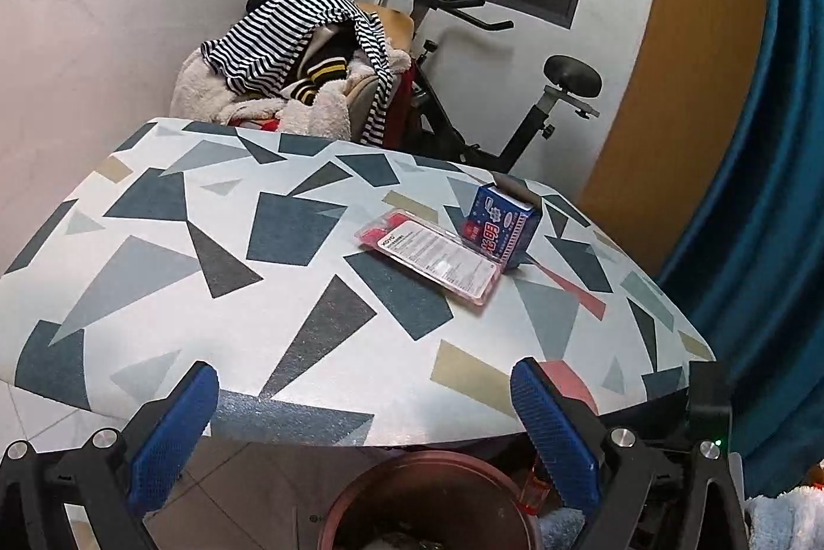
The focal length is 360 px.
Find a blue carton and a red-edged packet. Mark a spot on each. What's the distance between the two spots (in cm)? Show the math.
Blue carton: pixel (500, 226), depth ≈ 42.0 cm
Red-edged packet: pixel (408, 239), depth ≈ 42.1 cm
Gap across the image ≈ 11.5 cm
Depth gap = 42.1 − 42.0 = 0.1 cm
Straight-line distance = √(gap across the image² + depth gap²) = √(11.5² + 0.1²) = 11.5 cm
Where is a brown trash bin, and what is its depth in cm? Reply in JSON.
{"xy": [454, 500], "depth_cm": 41.2}
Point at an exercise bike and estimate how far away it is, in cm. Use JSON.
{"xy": [572, 77], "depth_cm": 86.4}
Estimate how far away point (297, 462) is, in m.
0.638
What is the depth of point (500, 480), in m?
0.356
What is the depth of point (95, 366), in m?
0.212
